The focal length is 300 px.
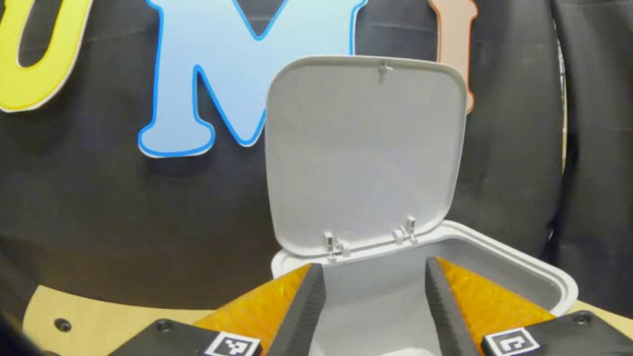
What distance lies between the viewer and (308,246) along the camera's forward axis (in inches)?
11.67

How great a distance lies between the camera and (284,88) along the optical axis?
230 millimetres

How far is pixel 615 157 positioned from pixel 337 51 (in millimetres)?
650

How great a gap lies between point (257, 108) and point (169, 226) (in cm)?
27.0

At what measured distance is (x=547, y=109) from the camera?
0.543m

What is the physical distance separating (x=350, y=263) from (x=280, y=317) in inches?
7.90

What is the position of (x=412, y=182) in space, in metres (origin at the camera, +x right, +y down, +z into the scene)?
(0.101, 0.007, 0.302)

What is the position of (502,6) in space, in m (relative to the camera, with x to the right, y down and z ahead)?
(0.471, -0.496, 0.527)

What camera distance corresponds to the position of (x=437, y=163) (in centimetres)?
30.0

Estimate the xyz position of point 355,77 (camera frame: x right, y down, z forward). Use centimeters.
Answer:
(3.2, -9.8, 24.0)

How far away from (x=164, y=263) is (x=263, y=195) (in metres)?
0.243

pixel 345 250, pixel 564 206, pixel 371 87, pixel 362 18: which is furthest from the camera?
pixel 564 206

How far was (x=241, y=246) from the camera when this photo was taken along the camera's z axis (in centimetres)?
49.7

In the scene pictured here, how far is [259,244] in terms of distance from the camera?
50.8 cm

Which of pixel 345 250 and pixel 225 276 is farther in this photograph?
pixel 225 276

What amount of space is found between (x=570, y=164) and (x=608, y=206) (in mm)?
164

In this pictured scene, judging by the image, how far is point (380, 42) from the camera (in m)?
0.467

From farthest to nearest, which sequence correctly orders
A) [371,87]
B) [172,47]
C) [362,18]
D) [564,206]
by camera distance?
[564,206]
[362,18]
[172,47]
[371,87]

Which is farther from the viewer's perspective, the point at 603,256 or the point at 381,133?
the point at 603,256

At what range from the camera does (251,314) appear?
0.346 feet

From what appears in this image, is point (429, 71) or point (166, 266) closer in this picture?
point (429, 71)

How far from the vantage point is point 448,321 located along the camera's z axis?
0.089 m

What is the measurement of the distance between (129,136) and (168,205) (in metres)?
0.138
